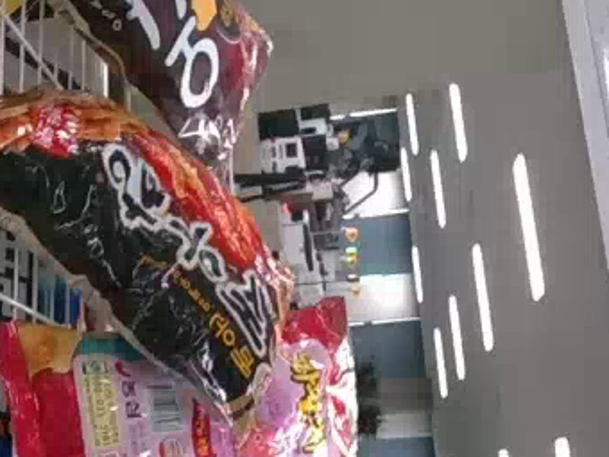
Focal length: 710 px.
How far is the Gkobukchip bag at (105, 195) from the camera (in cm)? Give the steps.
Physical size ≈ 19.0 cm
Opposite edges: (2, 98), (272, 352)
Size in pixels = sqrt((272 - 2)^2 + (352 - 98)^2) = 371 px
Depth = focal length * physical size / size in pixels = 710 * 19.0 / 371 = 36.4 cm
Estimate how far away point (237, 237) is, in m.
0.405
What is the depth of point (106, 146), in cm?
35.4
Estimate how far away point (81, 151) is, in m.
0.342
